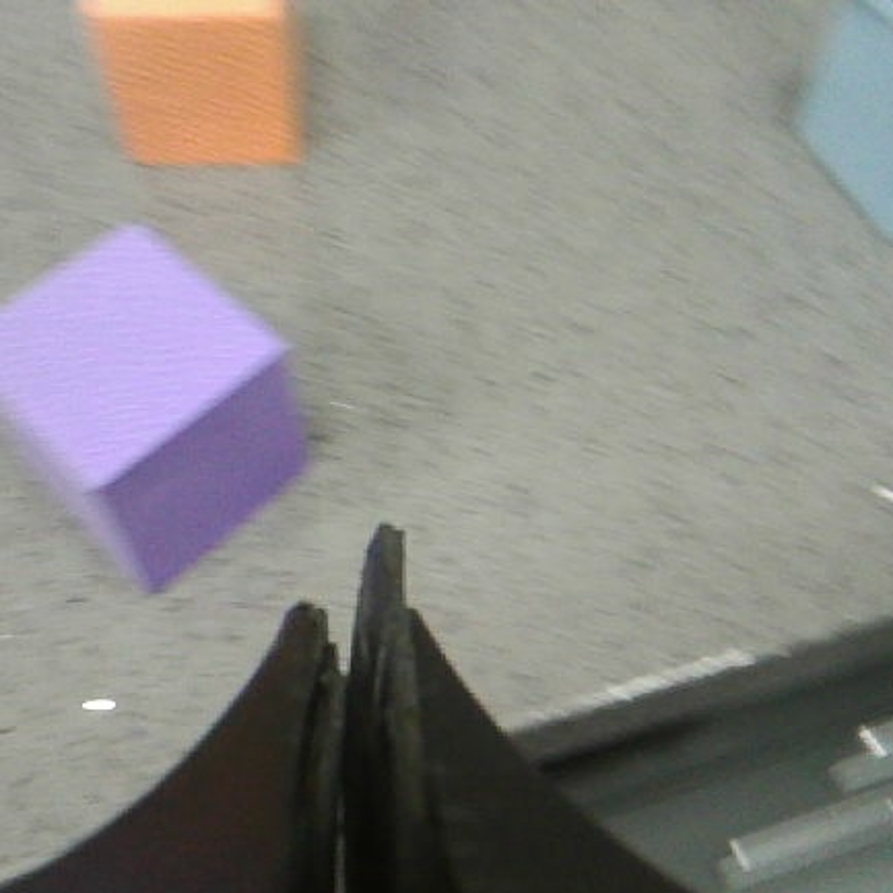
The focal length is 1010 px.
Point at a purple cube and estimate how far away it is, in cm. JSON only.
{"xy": [145, 392], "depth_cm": 24.1}
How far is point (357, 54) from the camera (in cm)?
39.7
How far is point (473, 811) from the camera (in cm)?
7.4
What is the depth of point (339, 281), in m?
0.34
